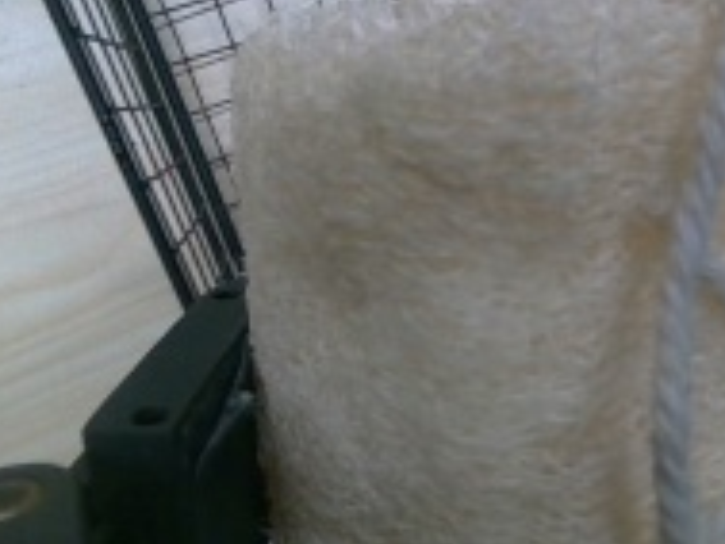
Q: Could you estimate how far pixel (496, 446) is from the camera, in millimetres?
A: Somewhere near 60 mm.
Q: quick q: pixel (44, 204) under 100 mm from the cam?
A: No
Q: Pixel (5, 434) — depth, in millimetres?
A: Depth: 238 mm.
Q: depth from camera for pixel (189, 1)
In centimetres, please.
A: It's 22.2 cm away.
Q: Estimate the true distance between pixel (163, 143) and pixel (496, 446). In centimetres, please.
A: Roughly 18.5 cm.
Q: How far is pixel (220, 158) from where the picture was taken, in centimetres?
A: Estimated at 22.9 cm.
